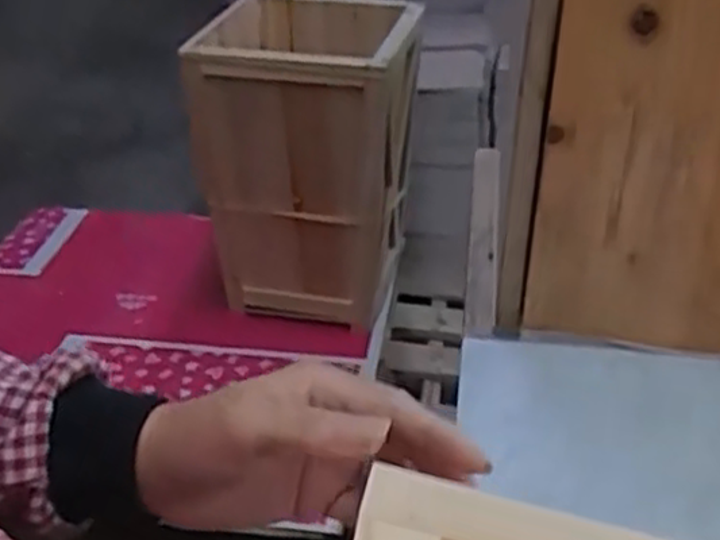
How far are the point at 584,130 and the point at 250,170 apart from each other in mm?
546

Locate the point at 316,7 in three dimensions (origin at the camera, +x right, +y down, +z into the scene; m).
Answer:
(-0.059, -0.360, 1.242)

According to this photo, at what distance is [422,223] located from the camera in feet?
5.998

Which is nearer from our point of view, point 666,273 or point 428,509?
point 428,509

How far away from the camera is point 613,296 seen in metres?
0.726

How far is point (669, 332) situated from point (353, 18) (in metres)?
0.690

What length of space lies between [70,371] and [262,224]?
75.0cm

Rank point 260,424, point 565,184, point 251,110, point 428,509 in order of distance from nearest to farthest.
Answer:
point 428,509 < point 260,424 < point 565,184 < point 251,110

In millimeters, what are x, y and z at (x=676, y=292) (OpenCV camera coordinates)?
(247, 17, 714)

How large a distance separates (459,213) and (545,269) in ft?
3.464

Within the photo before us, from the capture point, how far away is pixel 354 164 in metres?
1.096

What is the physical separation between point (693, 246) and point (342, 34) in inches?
27.51

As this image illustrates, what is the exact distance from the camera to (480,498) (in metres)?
0.285

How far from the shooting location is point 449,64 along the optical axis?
179.5cm

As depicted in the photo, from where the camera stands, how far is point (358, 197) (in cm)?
112.8

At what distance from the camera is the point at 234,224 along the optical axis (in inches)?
45.97

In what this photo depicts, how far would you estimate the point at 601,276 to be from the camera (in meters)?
0.721

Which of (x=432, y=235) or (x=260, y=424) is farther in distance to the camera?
(x=432, y=235)

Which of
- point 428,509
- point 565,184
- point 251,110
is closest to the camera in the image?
point 428,509

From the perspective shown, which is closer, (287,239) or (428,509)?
(428,509)

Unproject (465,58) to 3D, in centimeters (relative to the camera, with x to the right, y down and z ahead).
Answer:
(21.1, -42.3, 182.2)

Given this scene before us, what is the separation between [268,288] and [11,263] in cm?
43.3

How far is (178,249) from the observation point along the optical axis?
1.355 metres
